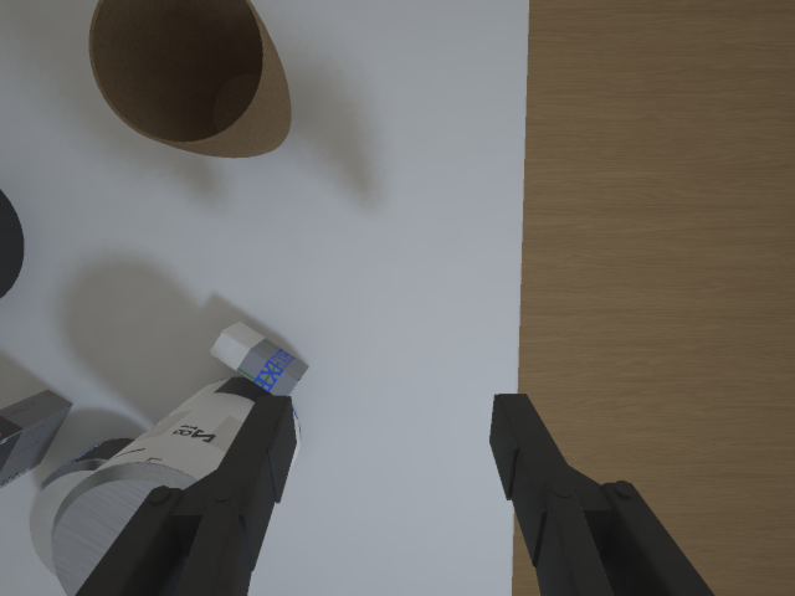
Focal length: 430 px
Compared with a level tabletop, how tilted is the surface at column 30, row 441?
90 deg
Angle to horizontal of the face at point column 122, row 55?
87 deg
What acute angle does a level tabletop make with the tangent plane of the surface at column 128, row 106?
88 deg
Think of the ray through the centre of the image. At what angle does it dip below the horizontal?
82 deg
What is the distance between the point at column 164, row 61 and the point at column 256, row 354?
14.8 centimeters
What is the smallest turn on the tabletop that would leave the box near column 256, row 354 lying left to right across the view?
34 deg
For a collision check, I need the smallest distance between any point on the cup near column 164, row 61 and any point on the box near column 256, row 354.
9.1 centimeters
